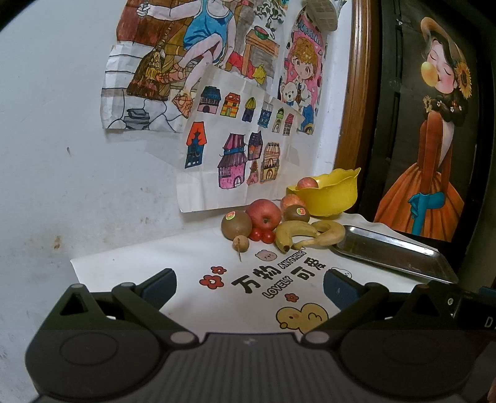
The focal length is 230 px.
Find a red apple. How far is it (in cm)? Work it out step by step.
Location: (264, 213)
Edges: (257, 200), (272, 229)
Apparent span = √((272 - 257)² + (229 - 200)²) = 33 px
Physical span ≈ 6.8 cm
Distance = focal length · physical span / apparent span = 230 · 6.8 / 33 = 47.4 cm
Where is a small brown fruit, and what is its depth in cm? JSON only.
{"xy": [295, 213], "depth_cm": 53.0}
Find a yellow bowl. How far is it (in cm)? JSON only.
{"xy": [336, 193], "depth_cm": 56.8}
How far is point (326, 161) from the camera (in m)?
0.797
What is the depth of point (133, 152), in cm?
28.8
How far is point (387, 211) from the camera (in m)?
0.952
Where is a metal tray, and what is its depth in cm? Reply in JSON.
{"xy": [364, 245], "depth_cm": 49.8}
